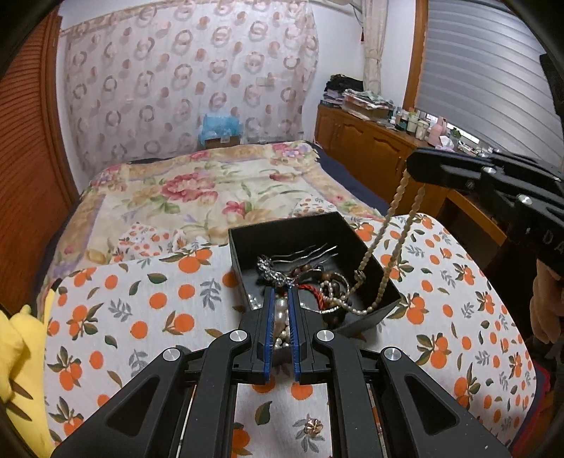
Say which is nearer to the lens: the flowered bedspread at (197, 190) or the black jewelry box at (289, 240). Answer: The black jewelry box
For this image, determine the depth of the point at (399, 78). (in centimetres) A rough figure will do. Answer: 133 cm
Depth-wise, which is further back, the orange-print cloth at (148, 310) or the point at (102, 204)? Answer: The point at (102, 204)
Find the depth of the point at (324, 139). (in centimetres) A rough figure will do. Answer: 200 cm
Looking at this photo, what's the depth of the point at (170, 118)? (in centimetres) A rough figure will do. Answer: 147 cm
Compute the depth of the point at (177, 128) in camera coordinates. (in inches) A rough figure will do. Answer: 61 in
